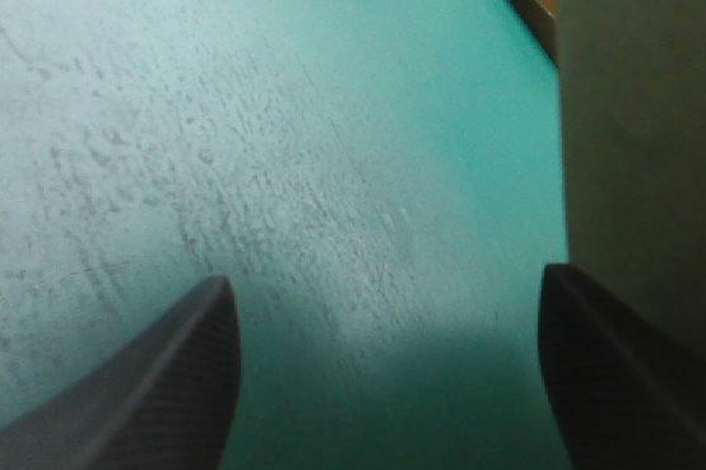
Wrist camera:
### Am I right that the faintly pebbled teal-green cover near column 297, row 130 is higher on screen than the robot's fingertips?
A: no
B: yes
B

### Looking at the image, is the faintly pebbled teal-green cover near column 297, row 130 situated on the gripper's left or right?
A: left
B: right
A

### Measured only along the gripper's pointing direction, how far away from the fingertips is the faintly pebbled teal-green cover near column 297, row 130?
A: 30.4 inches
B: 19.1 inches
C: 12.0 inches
C

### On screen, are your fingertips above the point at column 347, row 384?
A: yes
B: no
A

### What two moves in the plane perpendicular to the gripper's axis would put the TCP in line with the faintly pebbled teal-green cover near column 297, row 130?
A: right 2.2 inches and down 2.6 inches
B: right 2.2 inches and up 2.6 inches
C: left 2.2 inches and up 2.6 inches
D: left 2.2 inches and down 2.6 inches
D

